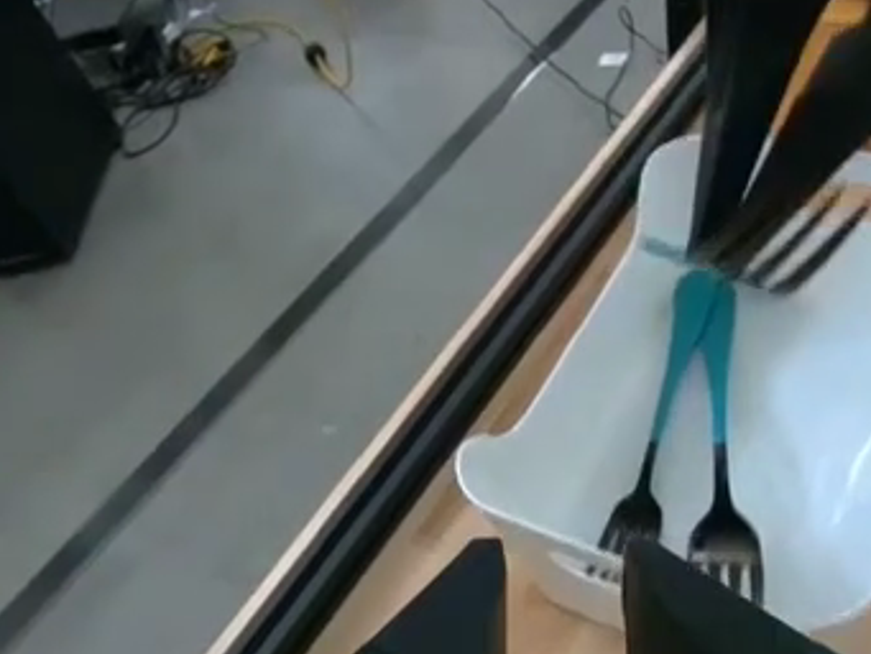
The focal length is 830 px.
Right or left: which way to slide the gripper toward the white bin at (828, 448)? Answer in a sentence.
The lateral correction needed for the white bin at (828, 448) is to the right.
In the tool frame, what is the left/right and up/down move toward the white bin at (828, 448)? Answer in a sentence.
Aligning the claw with the white bin at (828, 448) in gripper coordinates takes 12.6cm right and 6.6cm down.
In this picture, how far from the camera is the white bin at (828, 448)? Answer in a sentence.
The distance between the camera and the white bin at (828, 448) comes out to 33.4cm.
